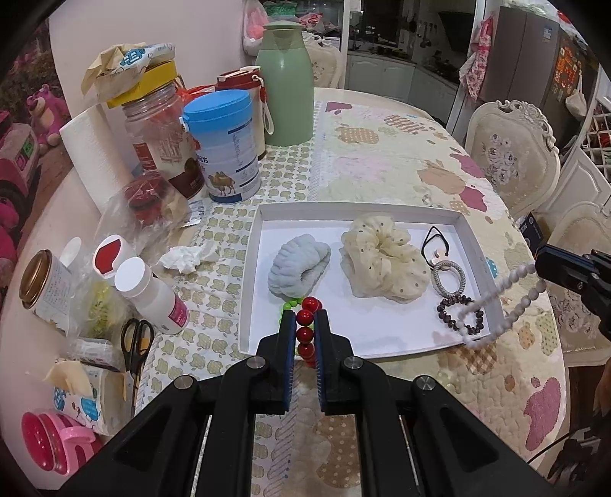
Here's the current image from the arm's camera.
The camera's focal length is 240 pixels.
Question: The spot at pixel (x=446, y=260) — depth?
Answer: 11.7 inches.

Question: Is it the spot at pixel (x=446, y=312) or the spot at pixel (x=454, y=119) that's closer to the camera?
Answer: The spot at pixel (x=446, y=312).

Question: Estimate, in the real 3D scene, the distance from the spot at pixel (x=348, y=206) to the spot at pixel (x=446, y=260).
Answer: 6.5 inches.

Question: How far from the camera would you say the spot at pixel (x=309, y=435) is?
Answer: 7.7 inches.

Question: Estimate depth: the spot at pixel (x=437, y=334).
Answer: 9.9 inches.

